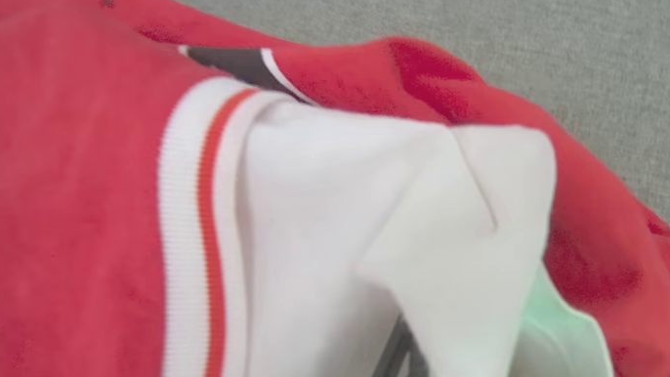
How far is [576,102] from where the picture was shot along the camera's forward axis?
0.160 metres

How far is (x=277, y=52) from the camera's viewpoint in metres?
0.146

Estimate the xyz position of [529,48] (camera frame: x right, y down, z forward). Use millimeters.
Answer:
(71, -51, 177)

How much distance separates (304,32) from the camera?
20.5 cm

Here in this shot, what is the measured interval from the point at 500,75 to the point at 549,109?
0.022m

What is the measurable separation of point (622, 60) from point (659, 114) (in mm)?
26

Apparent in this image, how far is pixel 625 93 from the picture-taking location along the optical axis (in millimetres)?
158

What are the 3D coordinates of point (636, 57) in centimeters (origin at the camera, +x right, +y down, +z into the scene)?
(10.6, -4.8, 16.4)

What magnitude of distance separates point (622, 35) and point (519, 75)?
42 mm

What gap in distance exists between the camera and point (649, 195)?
13.8 cm

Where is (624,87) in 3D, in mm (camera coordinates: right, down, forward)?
(99, -36, 159)

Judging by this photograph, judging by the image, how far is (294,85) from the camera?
14.0 cm

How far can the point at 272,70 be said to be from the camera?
0.143 m

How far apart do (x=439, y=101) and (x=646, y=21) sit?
102 millimetres

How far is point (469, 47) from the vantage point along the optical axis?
7.19 inches

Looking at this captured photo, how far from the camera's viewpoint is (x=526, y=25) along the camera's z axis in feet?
0.598
